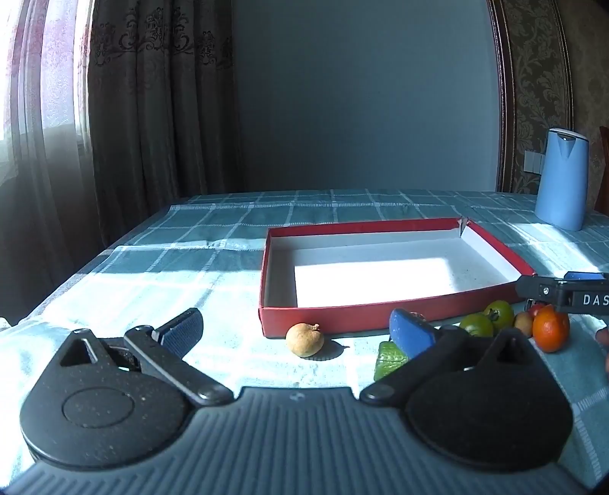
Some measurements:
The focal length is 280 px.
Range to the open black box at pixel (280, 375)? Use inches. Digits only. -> not visible
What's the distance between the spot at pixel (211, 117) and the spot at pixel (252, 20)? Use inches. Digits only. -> 23.0
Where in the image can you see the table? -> (213, 274)
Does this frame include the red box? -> yes
